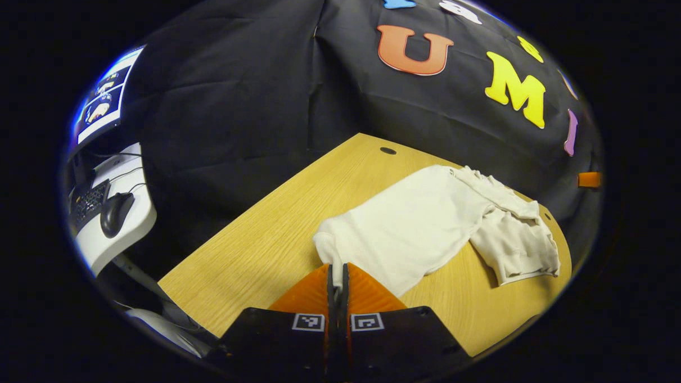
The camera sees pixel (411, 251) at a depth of 18 centimetres.
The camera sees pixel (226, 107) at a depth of 46 centimetres.
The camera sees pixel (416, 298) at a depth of 14 centimetres.
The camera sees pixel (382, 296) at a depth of 9 centimetres.
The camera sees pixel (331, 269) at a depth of 13 centimetres.
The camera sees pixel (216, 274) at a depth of 13 centimetres.
